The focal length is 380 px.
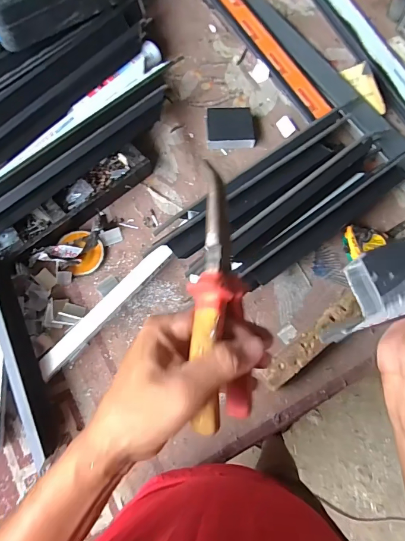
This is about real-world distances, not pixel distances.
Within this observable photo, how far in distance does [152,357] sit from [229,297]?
0.07m

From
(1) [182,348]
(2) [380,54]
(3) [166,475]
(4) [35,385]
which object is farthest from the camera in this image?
(2) [380,54]

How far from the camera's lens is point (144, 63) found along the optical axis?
2.353 ft

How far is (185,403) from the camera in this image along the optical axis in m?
0.23

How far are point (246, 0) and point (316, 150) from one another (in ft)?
1.28

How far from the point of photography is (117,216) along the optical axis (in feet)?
2.22

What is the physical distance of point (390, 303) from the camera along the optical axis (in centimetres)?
21.7

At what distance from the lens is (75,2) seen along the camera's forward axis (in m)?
0.69

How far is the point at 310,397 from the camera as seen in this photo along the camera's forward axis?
59.0 cm

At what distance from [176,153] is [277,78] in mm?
260

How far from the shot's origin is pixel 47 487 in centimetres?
24.7

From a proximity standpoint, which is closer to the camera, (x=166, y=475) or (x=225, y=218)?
(x=225, y=218)

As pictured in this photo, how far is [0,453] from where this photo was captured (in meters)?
0.55

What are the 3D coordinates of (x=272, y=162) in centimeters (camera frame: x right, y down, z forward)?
(12.3, -19.1, 66.1)

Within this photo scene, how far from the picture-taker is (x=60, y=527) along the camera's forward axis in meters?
0.25

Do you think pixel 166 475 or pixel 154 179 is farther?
pixel 154 179

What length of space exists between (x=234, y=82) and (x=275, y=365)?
0.56m

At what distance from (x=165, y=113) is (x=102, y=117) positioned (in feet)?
0.42

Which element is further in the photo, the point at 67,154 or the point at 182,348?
the point at 67,154

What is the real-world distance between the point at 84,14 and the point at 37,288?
0.52 m

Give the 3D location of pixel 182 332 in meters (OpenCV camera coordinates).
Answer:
(-0.015, 0.045, 0.275)

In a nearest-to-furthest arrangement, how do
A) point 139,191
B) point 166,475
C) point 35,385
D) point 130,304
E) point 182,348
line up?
point 182,348, point 166,475, point 35,385, point 130,304, point 139,191

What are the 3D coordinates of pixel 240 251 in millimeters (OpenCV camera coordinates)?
(61, -30, 606)
